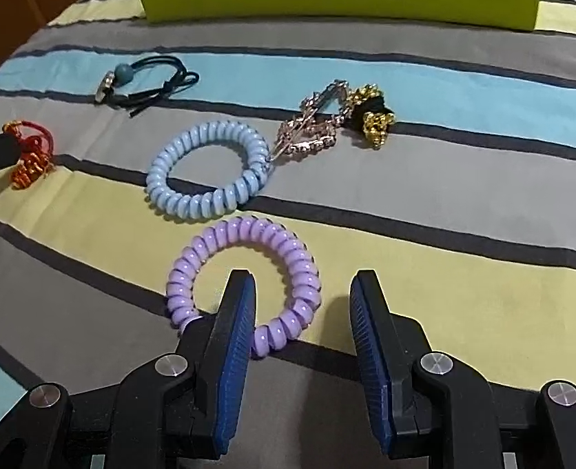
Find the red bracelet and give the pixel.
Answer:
(32,160)

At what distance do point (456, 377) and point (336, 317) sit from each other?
0.196 feet

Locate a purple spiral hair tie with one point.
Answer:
[306,283]

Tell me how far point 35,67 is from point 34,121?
0.093 m

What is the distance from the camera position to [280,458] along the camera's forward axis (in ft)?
0.361

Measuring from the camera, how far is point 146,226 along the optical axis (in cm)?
17.0

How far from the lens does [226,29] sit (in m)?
0.254

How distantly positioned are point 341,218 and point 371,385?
7.9 cm

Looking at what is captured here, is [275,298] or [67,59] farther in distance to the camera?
[67,59]

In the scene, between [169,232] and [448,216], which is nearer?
[448,216]

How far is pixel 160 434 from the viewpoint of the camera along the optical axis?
0.214ft

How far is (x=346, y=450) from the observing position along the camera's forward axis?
0.108 meters

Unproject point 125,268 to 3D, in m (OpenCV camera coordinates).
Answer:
(-0.064, 0.015, 0.159)

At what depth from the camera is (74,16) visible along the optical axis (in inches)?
13.66

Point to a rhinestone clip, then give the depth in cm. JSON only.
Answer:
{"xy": [310, 127], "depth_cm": 18.2}

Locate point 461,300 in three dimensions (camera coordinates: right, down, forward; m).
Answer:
(0.055, 0.022, 0.127)

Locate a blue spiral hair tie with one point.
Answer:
[210,170]

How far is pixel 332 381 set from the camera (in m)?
0.121

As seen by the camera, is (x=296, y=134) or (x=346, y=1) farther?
(x=346, y=1)

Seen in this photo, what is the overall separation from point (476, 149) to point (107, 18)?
1.076 feet

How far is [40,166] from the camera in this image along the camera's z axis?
208 mm
